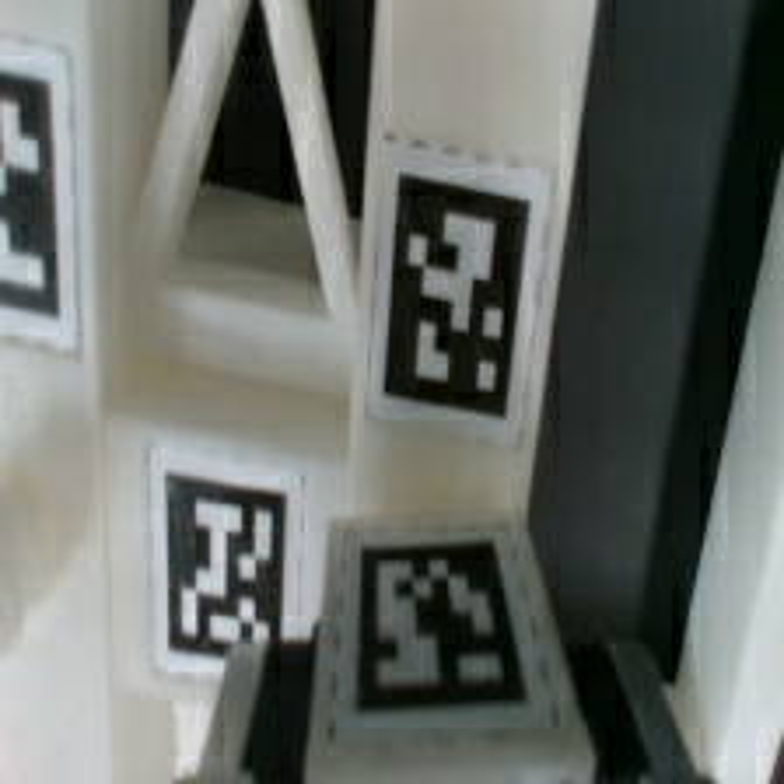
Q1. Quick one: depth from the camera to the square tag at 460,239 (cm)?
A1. The camera sees the square tag at 460,239 at a depth of 7.6 centimetres.

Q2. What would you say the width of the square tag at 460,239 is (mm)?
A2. The square tag at 460,239 has a width of 22 millimetres.

